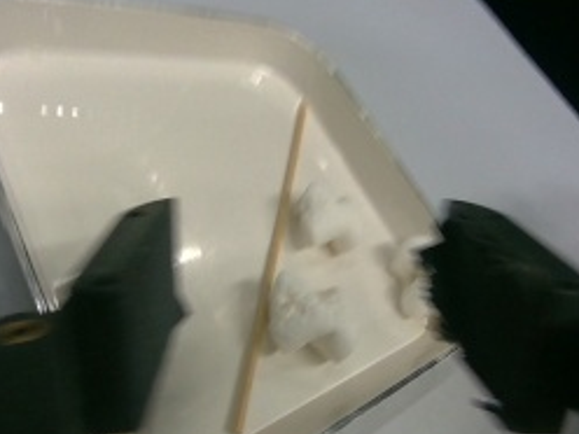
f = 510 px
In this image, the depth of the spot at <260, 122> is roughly 20.4 centimetres.
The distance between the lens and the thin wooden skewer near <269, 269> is 16.4 centimetres.
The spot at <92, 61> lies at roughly 17.0 centimetres from the camera.
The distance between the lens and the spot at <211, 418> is 12.6 centimetres.
